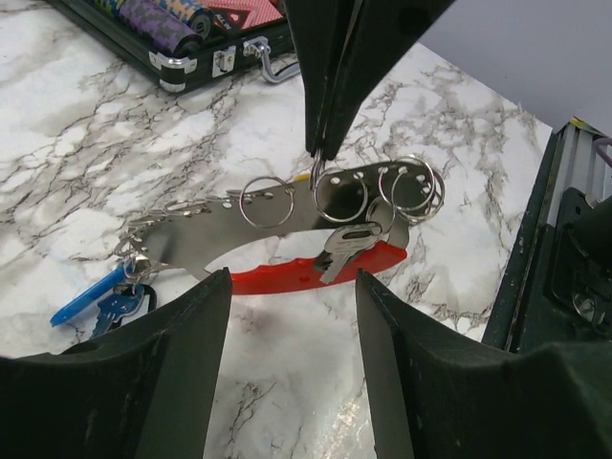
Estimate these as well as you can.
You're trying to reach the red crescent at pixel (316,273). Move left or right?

Right.

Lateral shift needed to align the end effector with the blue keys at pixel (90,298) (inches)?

Left 4.4in.

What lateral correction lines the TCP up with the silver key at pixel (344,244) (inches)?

Right 0.9in.

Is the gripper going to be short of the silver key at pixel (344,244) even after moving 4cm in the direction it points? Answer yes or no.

No.

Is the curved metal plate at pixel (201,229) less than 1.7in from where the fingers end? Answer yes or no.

No.

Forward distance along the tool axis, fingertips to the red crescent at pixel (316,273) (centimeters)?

About 3.4cm.

